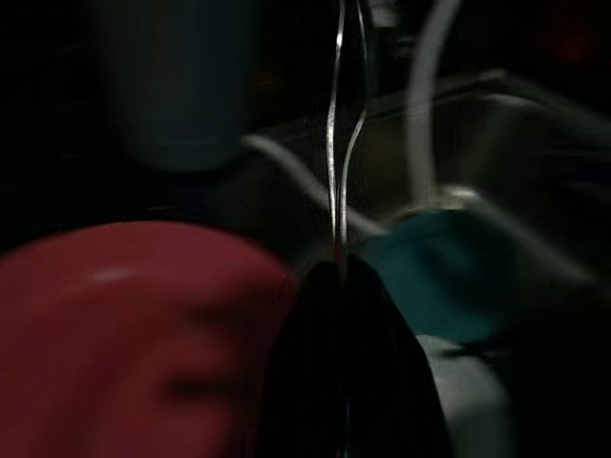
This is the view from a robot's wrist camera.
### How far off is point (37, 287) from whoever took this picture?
about 20.3 cm

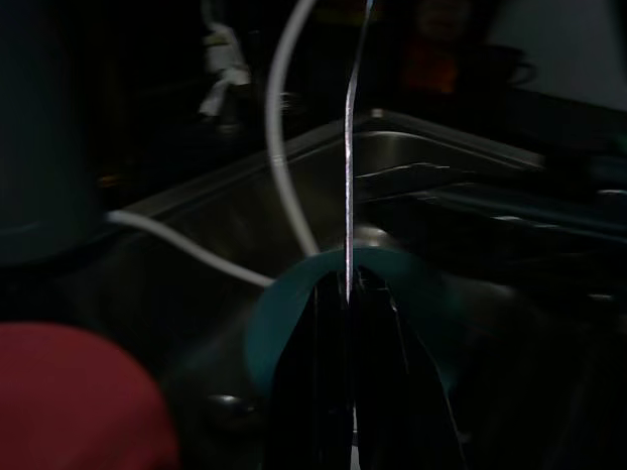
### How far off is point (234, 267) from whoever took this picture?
about 44.3 cm

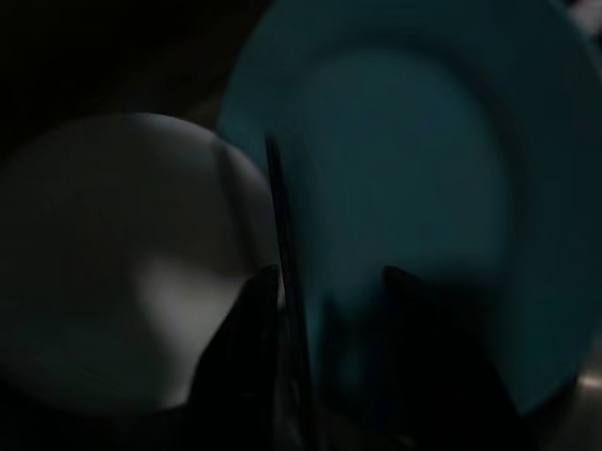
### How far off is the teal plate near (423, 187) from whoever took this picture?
about 15.8 cm

